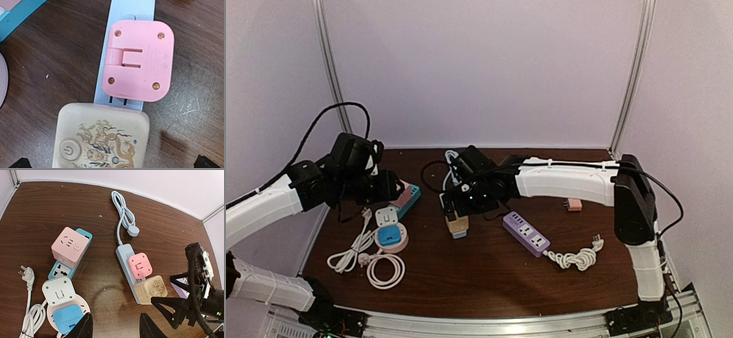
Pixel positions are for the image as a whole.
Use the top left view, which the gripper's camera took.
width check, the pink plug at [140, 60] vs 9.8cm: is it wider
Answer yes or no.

No.

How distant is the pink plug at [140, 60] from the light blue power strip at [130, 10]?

Approximately 5.9cm.

